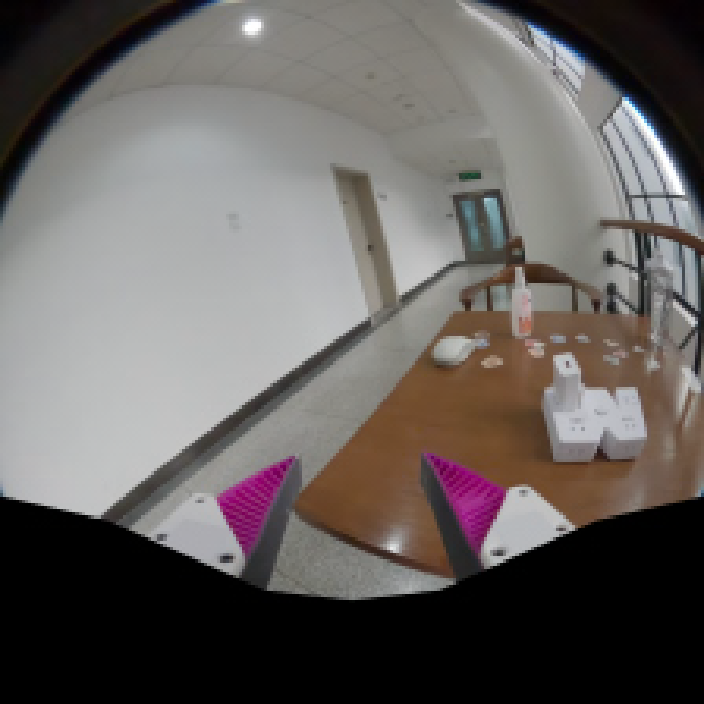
additional distance pixel [281, 143] beyond pixel [209, 557] ... 2.2 m
additional distance pixel [372, 136] beyond pixel [259, 353] ... 1.6 m
additional distance pixel [378, 171] beyond pixel [359, 583] ... 3.1 m
pixel [209, 557] ↔ pixel [259, 353] distance ... 2.2 m
